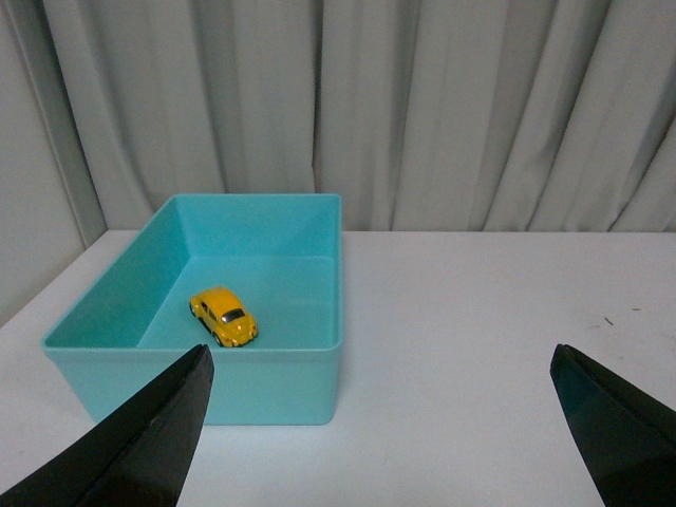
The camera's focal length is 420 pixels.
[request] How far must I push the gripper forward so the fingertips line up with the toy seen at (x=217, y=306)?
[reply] 278 millimeters along the approach axis.
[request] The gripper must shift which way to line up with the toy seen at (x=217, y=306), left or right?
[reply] Looks like left.
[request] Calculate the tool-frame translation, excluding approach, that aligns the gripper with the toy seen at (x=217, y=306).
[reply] Move the gripper 134 millimeters to the left and 193 millimeters down.
